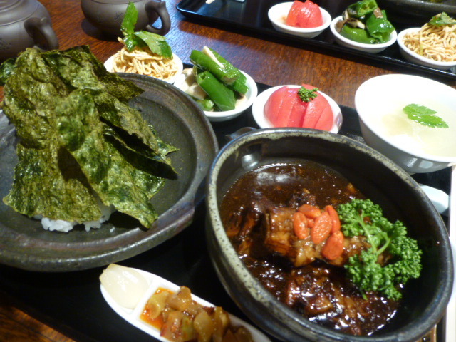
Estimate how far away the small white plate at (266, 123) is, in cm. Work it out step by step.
Opposite edges: (251, 105), (341, 111)
Physical size ≈ 9.6 cm
Size in pixels = √((341 - 251)² + (111 - 105)²) = 90 px
Focal length ≈ 330 px
Depth = focal length · physical size / size in pixels = 330 · 9.6 / 90 = 35.2 cm
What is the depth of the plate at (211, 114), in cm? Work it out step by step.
Opposite edges: (173, 84), (257, 89)
Physical size ≈ 9.4 cm
Size in pixels = √((257 - 173)² + (89 - 84)²) = 84 px
Depth = focal length · physical size / size in pixels = 330 · 9.4 / 84 = 36.9 cm
